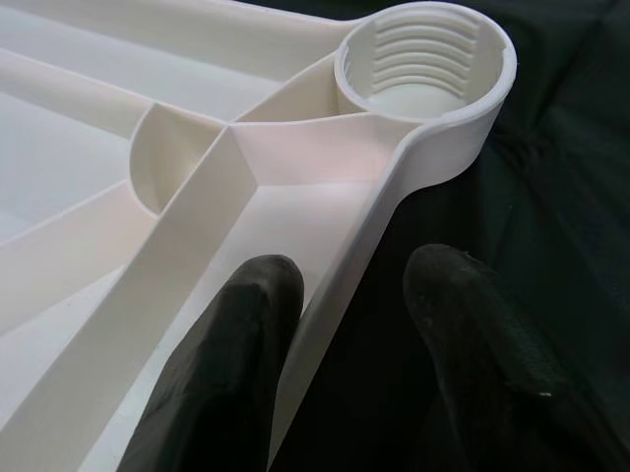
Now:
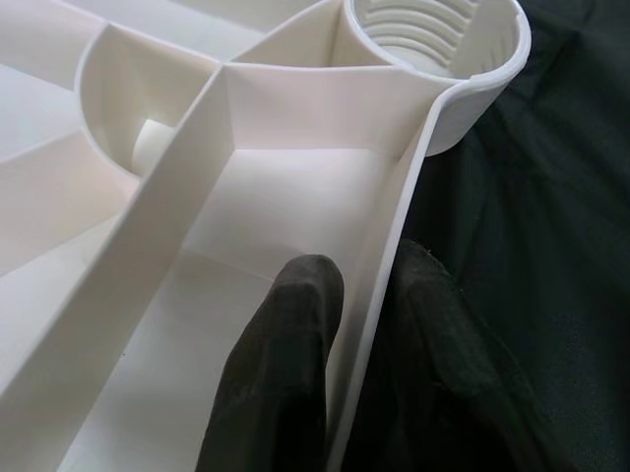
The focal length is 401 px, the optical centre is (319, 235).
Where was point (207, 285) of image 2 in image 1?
hidden
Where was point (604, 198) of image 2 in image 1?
out of view
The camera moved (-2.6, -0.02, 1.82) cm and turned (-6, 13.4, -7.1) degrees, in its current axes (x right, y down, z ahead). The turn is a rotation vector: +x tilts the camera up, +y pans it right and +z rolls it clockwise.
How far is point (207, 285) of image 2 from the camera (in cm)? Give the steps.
Match in image 1: hidden, so can't triangulate
Depth by eye ≈ 12.7 cm
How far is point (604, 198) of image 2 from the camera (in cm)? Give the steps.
Match in image 1: out of view, so can't triangulate
Depth by eye ≈ 17.7 cm
